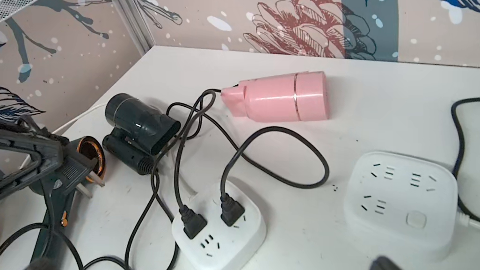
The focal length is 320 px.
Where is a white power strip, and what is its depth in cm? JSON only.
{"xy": [224, 246], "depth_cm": 35.7}
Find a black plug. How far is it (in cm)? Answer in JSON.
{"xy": [230, 207], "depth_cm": 36.4}
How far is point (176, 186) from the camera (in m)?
0.419
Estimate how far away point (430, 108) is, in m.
0.430
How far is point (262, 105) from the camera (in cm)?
47.8
